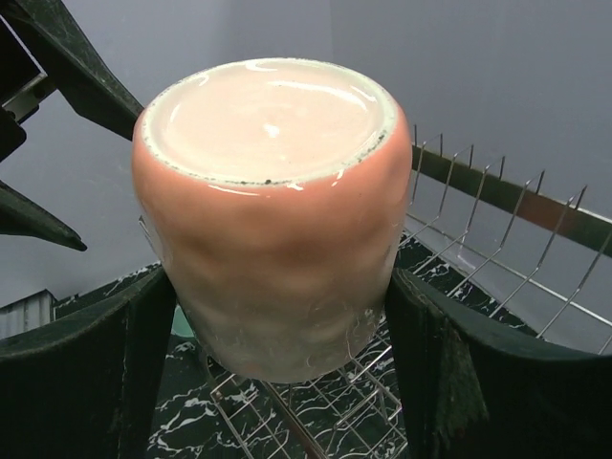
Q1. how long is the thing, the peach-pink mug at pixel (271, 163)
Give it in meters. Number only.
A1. 0.113

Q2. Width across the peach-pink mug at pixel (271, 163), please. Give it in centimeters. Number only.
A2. 7.2

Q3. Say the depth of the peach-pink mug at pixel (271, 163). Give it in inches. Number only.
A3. 3.5

